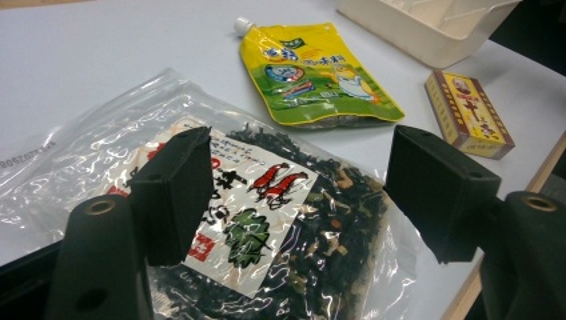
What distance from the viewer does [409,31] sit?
0.406 metres

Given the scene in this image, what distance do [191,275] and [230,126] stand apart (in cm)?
14.5

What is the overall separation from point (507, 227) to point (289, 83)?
0.247 m

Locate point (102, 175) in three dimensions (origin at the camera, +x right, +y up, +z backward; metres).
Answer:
(-0.130, -0.011, -0.208)

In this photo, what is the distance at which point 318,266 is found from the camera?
167 mm

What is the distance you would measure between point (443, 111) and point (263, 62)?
8.14 inches

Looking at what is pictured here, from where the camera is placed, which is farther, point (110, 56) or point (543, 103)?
point (543, 103)

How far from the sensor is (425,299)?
19.0 centimetres

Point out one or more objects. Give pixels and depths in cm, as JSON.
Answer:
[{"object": "bag", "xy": [267, 220], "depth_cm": 17.7}]

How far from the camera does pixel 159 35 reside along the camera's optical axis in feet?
1.144

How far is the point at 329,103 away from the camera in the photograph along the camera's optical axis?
0.274 metres

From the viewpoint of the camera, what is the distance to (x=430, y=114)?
1.105 ft

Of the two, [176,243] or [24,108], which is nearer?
[176,243]

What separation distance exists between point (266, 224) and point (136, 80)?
210 mm

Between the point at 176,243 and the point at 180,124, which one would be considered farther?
the point at 180,124

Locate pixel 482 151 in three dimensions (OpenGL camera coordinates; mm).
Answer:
(204, 9, -294)

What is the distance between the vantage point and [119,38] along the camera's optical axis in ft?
1.080

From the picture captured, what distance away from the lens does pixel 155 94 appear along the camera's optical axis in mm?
276
